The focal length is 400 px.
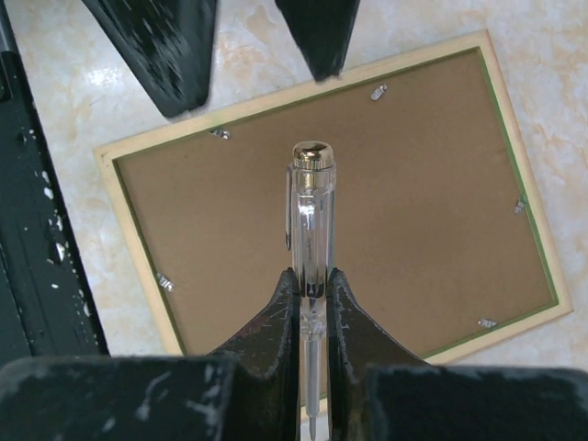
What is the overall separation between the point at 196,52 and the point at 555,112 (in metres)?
0.495

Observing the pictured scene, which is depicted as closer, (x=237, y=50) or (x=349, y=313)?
(x=349, y=313)

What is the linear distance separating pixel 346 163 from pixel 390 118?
0.226 ft

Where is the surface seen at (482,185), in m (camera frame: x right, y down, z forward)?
(0.214, -0.040, 0.432)

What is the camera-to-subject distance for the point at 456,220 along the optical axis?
43.1cm

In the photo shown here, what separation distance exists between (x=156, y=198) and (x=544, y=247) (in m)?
0.432

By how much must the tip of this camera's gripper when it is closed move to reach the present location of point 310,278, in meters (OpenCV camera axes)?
(-0.003, -0.002, -0.015)

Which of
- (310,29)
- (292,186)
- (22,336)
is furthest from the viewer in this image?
(22,336)

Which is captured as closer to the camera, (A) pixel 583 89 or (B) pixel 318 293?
(B) pixel 318 293

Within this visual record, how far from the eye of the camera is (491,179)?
432 mm

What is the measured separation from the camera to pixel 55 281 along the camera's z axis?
16.77 inches

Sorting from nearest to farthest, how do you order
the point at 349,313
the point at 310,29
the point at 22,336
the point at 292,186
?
1. the point at 349,313
2. the point at 292,186
3. the point at 310,29
4. the point at 22,336

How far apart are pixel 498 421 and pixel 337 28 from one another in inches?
5.72

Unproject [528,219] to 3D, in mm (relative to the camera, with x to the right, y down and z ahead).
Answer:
(272, -2, 437)

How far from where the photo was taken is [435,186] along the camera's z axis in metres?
0.429

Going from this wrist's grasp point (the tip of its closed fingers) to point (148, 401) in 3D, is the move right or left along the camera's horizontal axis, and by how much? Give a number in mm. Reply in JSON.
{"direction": "left", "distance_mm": 21}

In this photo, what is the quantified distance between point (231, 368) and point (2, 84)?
493 millimetres

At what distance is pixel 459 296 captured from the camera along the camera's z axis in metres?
0.433

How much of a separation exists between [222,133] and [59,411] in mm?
405

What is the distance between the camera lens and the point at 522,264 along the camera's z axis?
1.429ft

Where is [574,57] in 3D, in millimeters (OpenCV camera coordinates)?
(334, -194, 442)

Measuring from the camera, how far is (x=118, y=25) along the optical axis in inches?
3.40

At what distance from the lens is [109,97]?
42.7cm

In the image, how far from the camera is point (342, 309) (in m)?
0.102

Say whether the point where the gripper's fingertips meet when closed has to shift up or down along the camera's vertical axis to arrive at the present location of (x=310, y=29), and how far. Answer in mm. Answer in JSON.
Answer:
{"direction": "up", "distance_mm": 94}

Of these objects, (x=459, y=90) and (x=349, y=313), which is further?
(x=459, y=90)

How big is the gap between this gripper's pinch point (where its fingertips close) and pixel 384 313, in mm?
306
